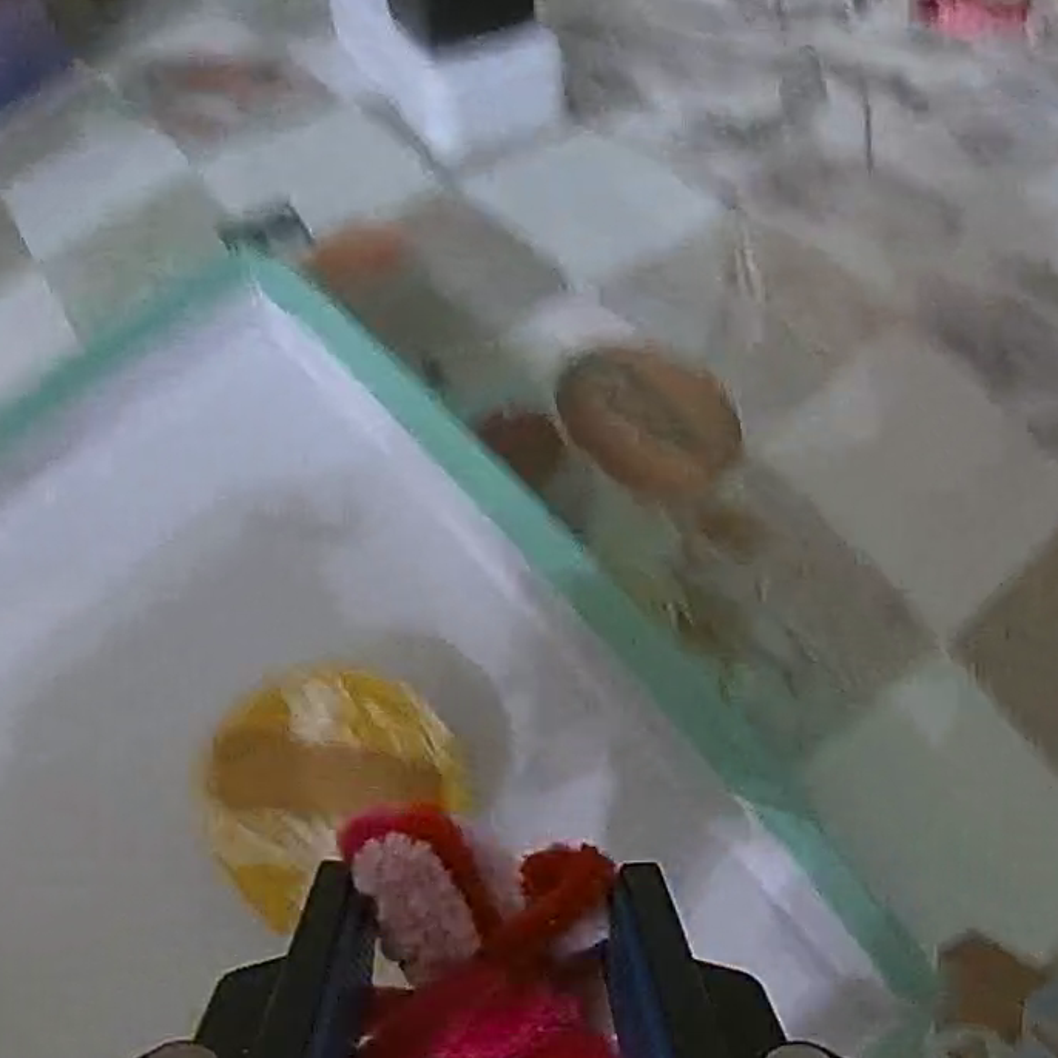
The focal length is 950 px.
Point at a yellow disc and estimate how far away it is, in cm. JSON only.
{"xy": [318, 747], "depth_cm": 17.8}
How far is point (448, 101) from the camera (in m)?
0.266
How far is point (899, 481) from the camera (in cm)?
21.1
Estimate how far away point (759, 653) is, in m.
0.198
